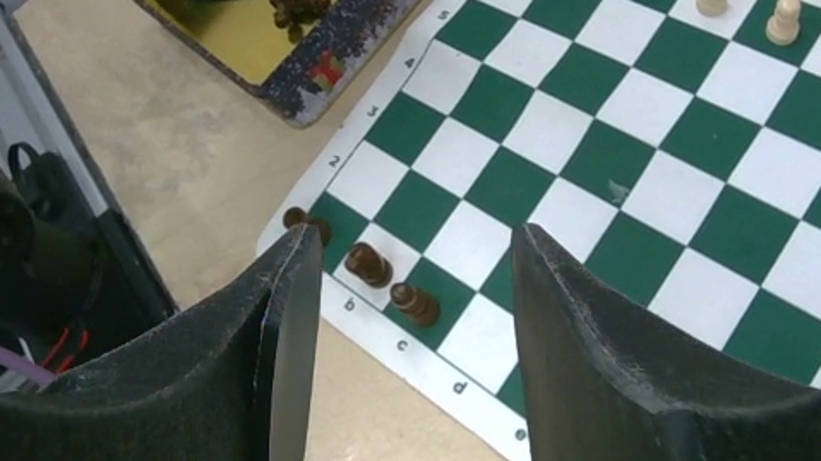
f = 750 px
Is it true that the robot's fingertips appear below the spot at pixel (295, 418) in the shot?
no
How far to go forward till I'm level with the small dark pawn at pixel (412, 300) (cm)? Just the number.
9.0
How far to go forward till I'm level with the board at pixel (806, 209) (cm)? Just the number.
11.8
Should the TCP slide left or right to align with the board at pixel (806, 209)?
right
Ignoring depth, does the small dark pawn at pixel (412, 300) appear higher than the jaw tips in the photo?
no
